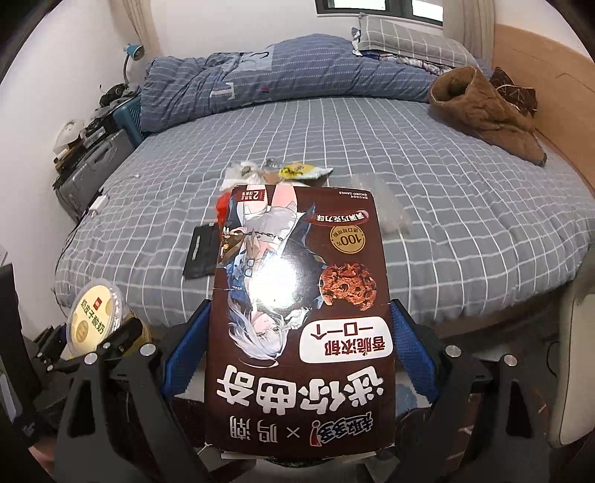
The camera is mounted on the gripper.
Please compute the straight-line distance between the dark brown cookie box near column 298, row 327 and the spot at column 231, row 206.
(A) 4 centimetres
(B) 7 centimetres
B
Find the depth of the dark brown cookie box near column 298, row 327.
(A) 9 centimetres
(B) 15 centimetres
A
How far does the camera sit from the spot at column 376, row 433?
(A) 13 centimetres
(B) 7 centimetres
(C) 3 centimetres
(D) 26 centimetres
B
From where this photo was taken, how far away is the spot at column 231, row 206?
(A) 21 centimetres
(B) 12 centimetres
(C) 6 centimetres
(D) 3 centimetres
B
From the spot at column 314, row 318, how far is the spot at column 296, row 129?
(A) 206 centimetres
(B) 53 centimetres
(C) 105 centimetres
(D) 407 centimetres
B
How far away does the spot at column 314, row 318 sit from the point where this was shot?
(A) 9 centimetres
(B) 43 centimetres
(C) 20 centimetres
A
Out of the spot at column 123, row 281 and the spot at column 296, row 129, which one is the farther away?
(A) the spot at column 296, row 129
(B) the spot at column 123, row 281
A
